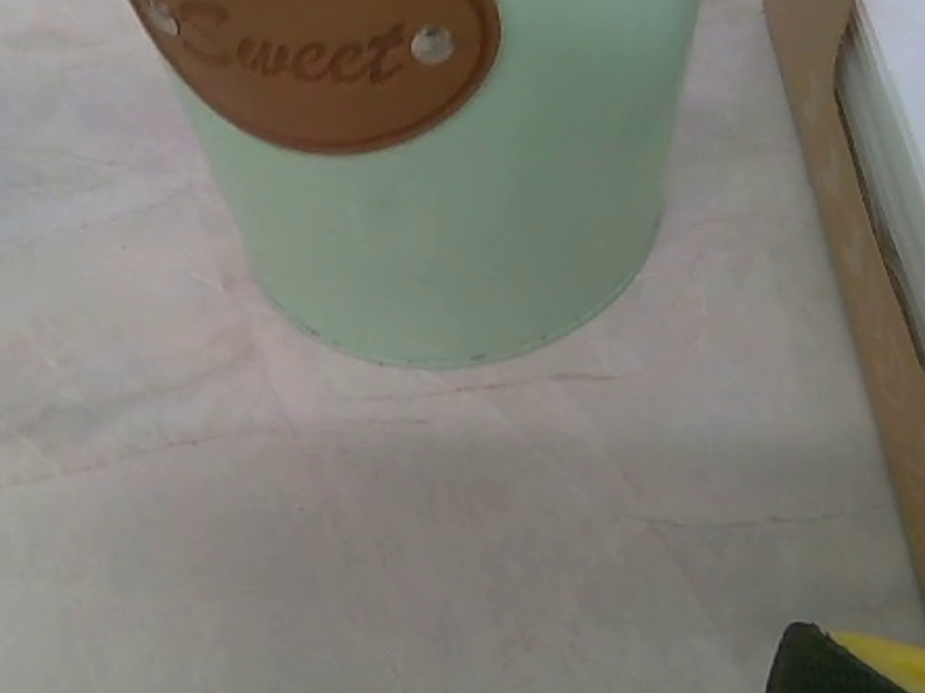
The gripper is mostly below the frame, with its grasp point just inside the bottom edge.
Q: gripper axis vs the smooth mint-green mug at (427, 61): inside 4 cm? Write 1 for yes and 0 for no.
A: 0
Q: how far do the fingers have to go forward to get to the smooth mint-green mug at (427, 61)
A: Approximately 5.2 cm.
